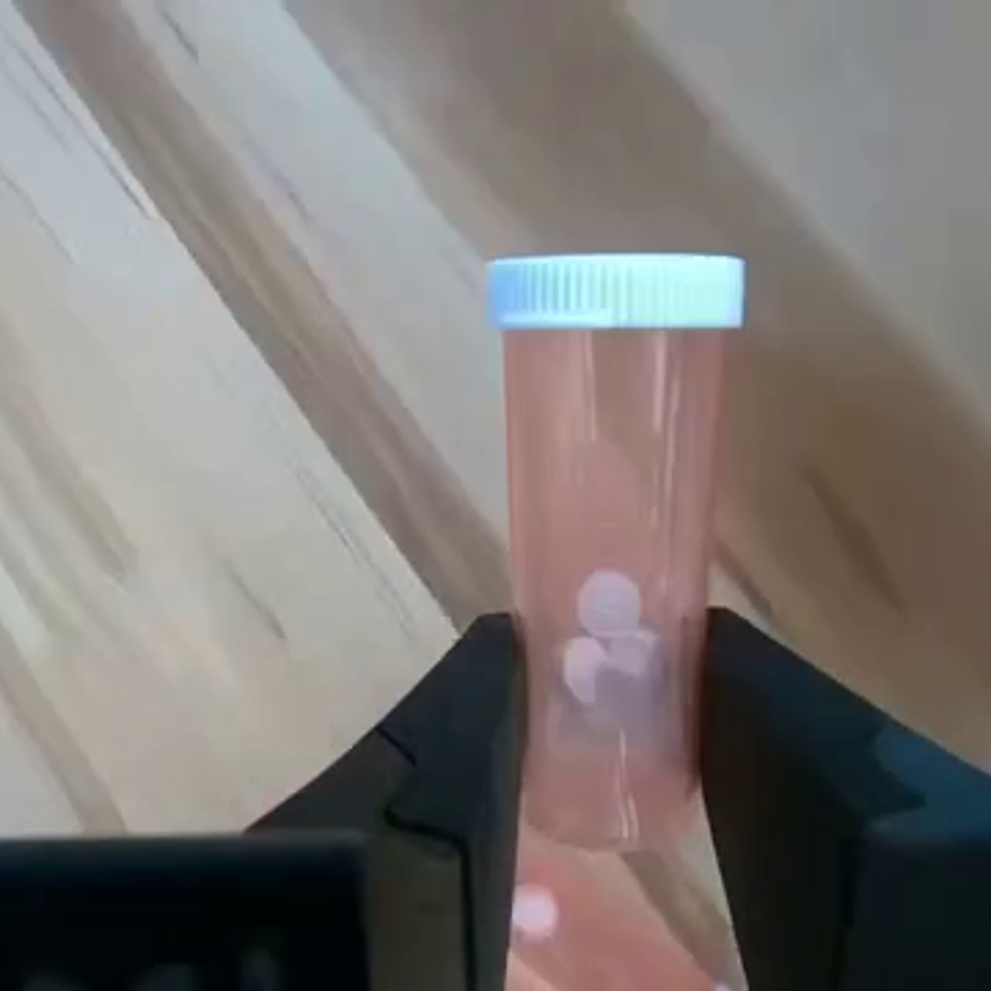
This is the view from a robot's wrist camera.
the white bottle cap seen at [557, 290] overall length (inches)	1.0
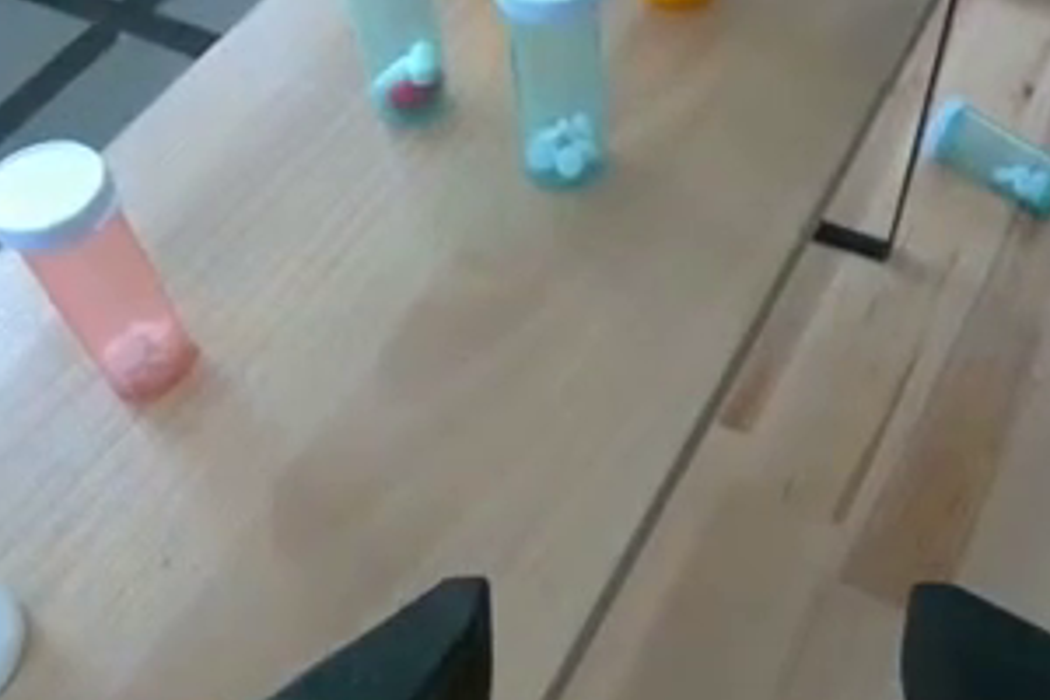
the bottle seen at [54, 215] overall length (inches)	2.5
